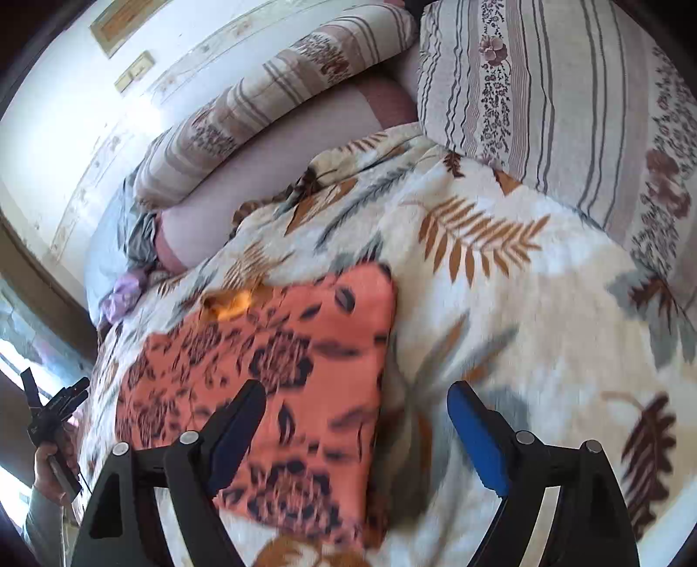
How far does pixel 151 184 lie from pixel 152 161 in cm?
5.6

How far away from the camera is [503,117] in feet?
0.82

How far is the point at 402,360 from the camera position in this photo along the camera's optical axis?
0.21 meters

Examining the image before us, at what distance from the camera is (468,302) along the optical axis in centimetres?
21.7

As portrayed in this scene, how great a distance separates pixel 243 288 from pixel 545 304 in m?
0.37

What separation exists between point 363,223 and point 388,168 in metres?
0.17

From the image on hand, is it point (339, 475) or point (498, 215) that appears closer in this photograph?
point (339, 475)

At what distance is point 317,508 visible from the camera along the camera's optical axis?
0.13 metres

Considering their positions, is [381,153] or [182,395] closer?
[182,395]

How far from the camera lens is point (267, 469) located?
0.17 metres

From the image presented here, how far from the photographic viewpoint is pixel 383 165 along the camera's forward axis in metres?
0.47

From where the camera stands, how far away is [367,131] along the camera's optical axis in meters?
0.50

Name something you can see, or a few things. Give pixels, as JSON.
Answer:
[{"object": "striped pillow", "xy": [566, 109]}]

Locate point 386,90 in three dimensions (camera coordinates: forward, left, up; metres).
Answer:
(0.476, -0.078, 0.511)

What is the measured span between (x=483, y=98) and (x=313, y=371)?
41.5cm

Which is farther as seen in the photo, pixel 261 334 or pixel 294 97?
pixel 294 97

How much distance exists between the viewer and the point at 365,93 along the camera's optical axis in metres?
0.47

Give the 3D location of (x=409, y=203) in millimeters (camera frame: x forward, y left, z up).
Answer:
(305, -68, 127)
